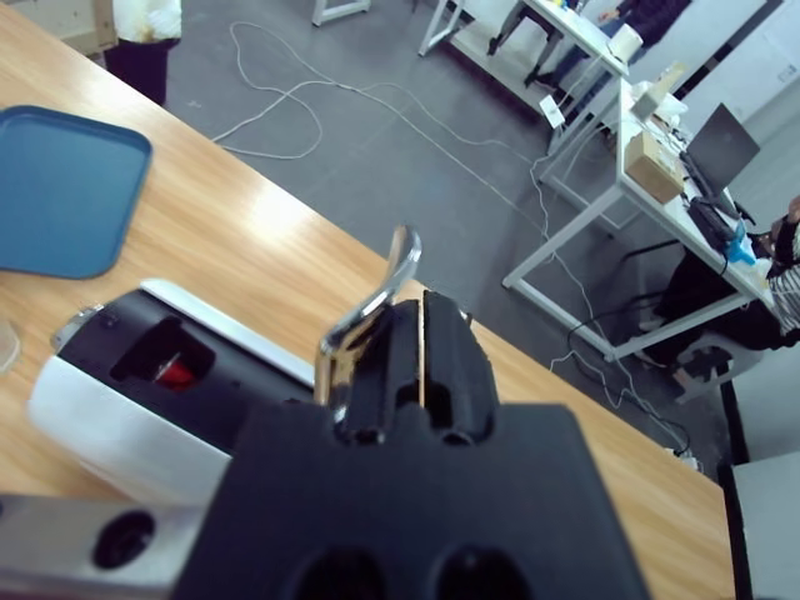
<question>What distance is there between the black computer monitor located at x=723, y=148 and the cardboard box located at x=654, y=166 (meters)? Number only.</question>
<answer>0.682</answer>
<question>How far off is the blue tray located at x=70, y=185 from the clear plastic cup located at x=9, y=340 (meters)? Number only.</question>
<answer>0.194</answer>
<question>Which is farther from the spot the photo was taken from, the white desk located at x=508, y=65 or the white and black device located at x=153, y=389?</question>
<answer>white desk</answer>
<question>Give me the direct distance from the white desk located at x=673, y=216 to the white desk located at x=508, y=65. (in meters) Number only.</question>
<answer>2.653</answer>
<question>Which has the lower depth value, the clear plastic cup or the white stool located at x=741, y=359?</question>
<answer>clear plastic cup</answer>
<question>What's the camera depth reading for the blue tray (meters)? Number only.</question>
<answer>0.411</answer>
